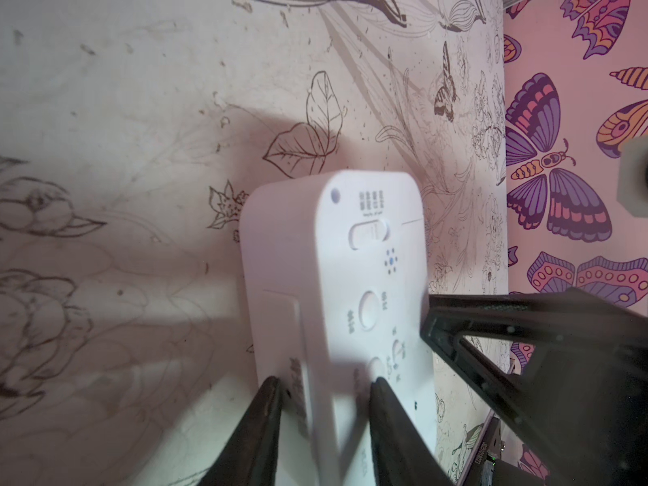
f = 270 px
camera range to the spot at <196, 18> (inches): 4
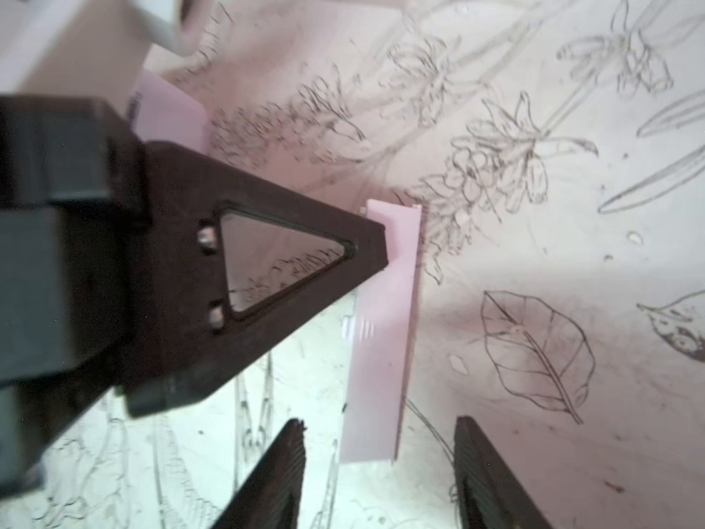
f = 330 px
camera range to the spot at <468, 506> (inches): 3
